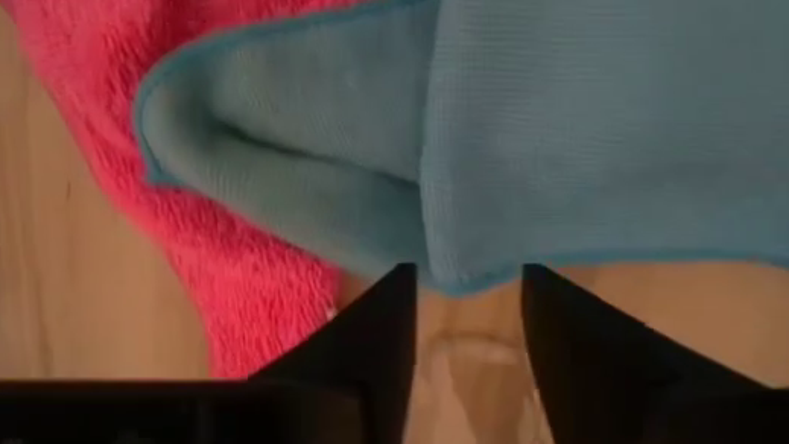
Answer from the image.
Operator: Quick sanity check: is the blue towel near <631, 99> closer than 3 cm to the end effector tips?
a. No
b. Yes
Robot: a
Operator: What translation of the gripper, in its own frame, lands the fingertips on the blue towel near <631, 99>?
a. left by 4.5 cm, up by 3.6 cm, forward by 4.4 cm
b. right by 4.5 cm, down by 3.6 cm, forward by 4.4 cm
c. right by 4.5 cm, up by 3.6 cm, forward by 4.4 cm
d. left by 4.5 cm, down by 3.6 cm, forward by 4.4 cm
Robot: c
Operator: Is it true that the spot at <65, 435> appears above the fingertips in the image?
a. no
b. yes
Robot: a
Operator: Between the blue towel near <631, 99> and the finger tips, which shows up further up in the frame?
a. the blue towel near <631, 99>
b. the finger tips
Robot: a
